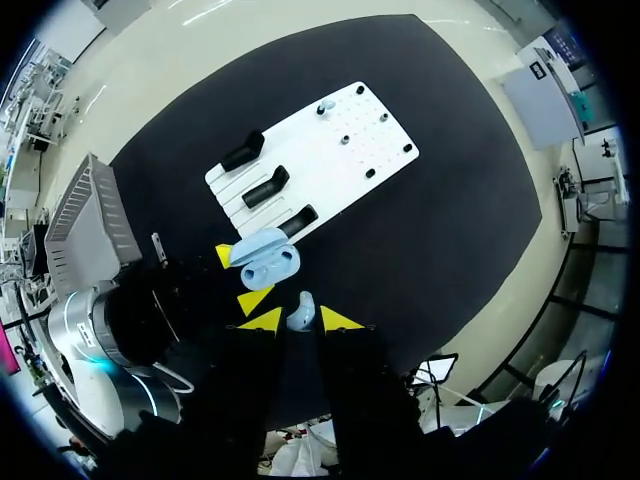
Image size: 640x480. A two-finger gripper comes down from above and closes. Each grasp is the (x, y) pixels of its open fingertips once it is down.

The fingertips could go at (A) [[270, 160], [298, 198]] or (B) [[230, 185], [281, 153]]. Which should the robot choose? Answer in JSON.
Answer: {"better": "A", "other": "misses"}

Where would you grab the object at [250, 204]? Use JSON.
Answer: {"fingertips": [[260, 178], [277, 203]]}

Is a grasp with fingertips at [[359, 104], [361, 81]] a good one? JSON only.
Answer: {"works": true}

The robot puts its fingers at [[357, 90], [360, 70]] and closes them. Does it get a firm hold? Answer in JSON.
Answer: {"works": false, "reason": "finger_hits_object"}

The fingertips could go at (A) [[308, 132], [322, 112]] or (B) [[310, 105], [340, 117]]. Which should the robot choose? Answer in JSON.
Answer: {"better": "B", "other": "finger_hits_object"}

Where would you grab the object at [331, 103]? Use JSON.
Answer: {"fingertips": [[305, 110], [345, 114]]}

